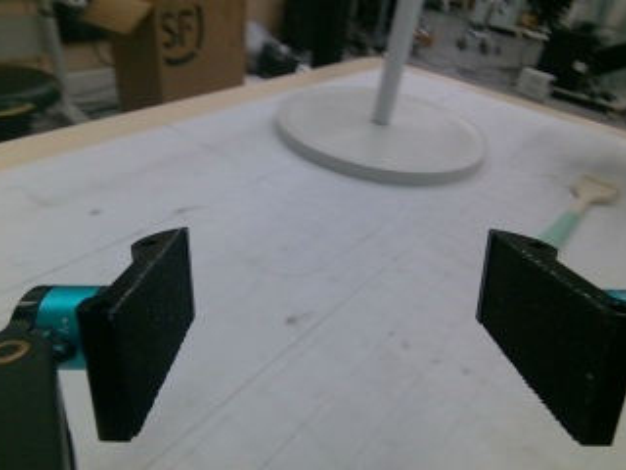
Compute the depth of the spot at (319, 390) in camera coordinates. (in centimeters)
About 19.1 centimeters from the camera.

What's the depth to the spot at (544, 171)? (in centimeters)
41.3 centimeters, roughly.

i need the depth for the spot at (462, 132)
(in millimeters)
I'd say 434 millimeters.

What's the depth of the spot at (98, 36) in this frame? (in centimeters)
About 219.7 centimeters from the camera.

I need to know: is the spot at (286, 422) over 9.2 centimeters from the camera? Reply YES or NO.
YES

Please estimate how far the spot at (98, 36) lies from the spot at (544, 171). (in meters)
It comes to 2.453 meters.

